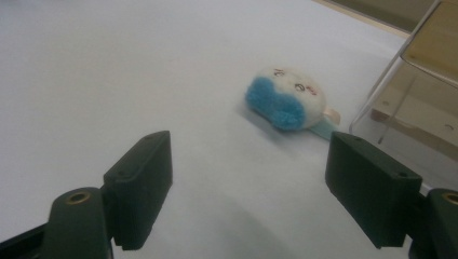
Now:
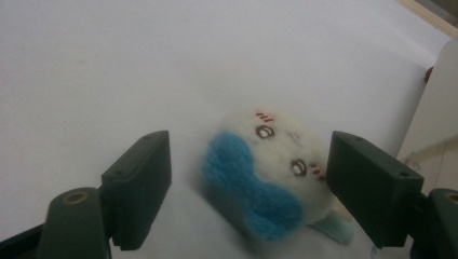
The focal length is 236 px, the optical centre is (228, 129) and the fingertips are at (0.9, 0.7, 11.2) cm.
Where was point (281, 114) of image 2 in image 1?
[288, 68]
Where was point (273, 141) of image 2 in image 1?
[284, 76]
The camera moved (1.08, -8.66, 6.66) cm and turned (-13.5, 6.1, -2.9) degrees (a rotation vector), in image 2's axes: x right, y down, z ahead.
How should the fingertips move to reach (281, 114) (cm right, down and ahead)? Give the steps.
In image 1: (288, 68)
Lens distortion: small
Corrected for the turn = (288, 68) rotated by (13.5, -6.1, 2.9) degrees = (271, 9)
Disparity in y = 9 - 114 = -105 px
Pixels from centre = 9 - 129 = -120 px
Depth = (focal length × move down - pixels from centre × move ahead) / disparity = (236 × (-8.66) - (-120) × 6.66) / (-105) = (-2043.76 - (-799.2)) / (-105) = -1244.56 / (-105) = 11.9 cm
Right of the camera = (x - centre x) × depth / focal length = (281 - 228) × 11.9 / 236 = 2.7 cm
Down from the camera = (y - centre y) × depth / focal length = (114 - 129) × 11.9 / 236 = -0.8 cm
From the fingertips = (right, down, depth) - fingertips = (2.7, -0.8, 11.9) - (0.9, 0.7, 11.2) = (1.8, -1.5, 0.7) cm
Between the fingers? maybe
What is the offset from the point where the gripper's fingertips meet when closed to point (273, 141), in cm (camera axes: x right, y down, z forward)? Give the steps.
In image 1: (284, 76)
Lens distortion: small
Corrected for the turn = (284, 76) rotated by (13.5, -6.1, 2.9) degrees = (266, 18)
Disparity in y = 18 - 141 = -123 px
Pixels from centre = 18 - 129 = -111 px
Depth = (focal length × move down - pixels from centre × move ahead) / disparity = (236 × (-8.66) - (-111) × 6.66) / (-123) = (-2043.76 - (-739.26)) / (-123) = -1304.5 / (-123) = 10.6 cm
Right of the camera = (x - centre x) × depth / focal length = (273 - 228) × 10.6 / 236 = 2.0 cm
Down from the camera = (y - centre y) × depth / focal length = (141 - 129) × 10.6 / 236 = 0.5 cm
From the fingertips = (right, down, depth) - fingertips = (2.0, 0.5, 10.6) - (0.9, 0.7, 11.2) = (1.1, -0.2, -0.6) cm
Between the fingers? yes
